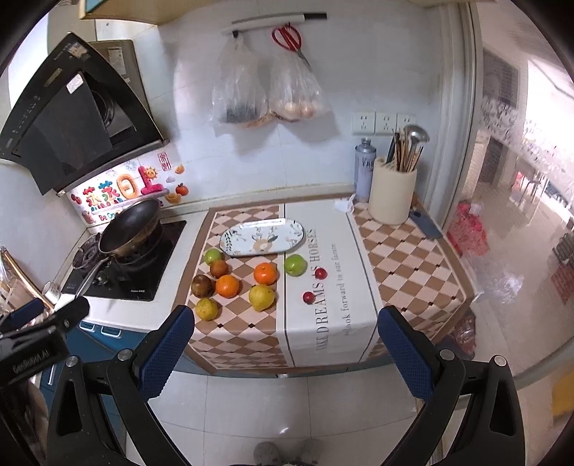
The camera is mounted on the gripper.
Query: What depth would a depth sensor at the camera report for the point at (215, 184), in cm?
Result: around 85.8 cm
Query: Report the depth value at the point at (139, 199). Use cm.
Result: around 88.3 cm
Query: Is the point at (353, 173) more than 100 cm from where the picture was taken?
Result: no
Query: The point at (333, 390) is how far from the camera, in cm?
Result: around 98.5 cm
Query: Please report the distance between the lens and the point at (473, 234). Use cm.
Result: around 58.1 cm
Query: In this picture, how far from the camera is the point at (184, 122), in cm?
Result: around 65.9 cm
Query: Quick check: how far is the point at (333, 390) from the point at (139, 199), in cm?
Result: around 139.1 cm
